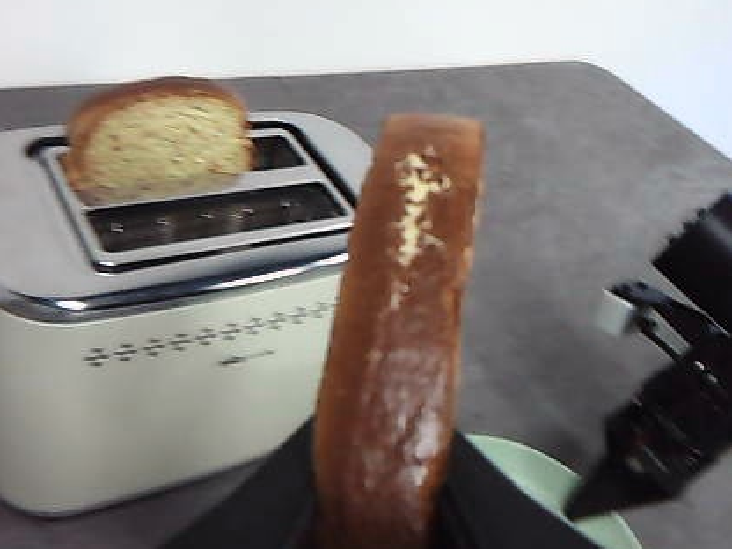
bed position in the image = not in view
depth to pixel x=532, y=14 = 43 inches
the bread at x=393, y=370 z-depth = 4 inches
